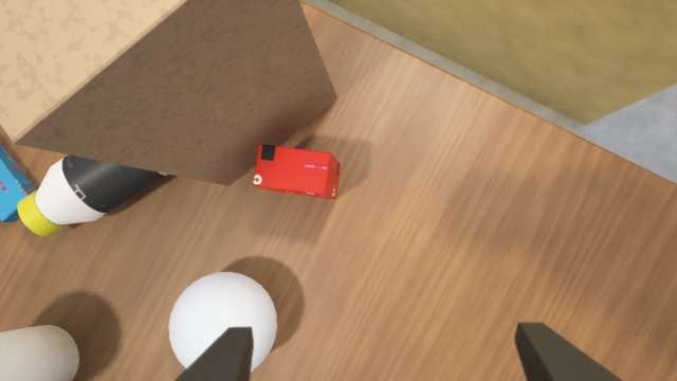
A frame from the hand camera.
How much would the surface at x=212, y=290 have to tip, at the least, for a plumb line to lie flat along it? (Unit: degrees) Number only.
41

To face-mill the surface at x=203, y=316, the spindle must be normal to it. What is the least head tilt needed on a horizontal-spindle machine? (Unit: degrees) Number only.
68

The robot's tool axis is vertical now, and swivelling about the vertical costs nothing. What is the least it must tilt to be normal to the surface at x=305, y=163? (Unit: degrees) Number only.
0

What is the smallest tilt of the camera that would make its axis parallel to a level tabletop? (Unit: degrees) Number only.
84

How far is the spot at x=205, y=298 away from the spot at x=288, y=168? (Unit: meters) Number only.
0.09

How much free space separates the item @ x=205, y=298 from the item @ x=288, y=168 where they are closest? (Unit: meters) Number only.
0.06

